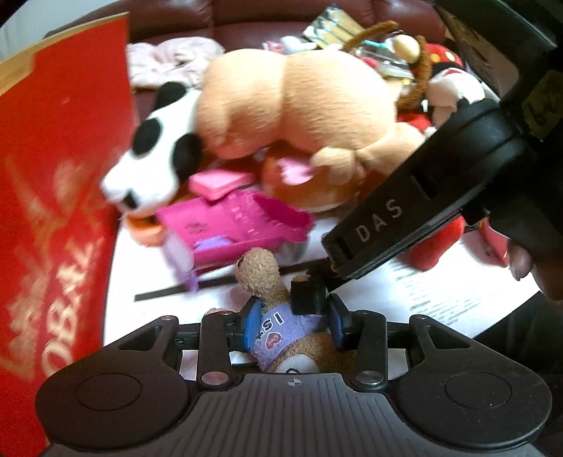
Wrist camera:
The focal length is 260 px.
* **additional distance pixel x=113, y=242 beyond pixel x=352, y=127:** 54mm.
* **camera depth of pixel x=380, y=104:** 185mm.
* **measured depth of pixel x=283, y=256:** 233mm.
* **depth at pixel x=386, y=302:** 206mm.
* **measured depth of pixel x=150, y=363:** 61mm.
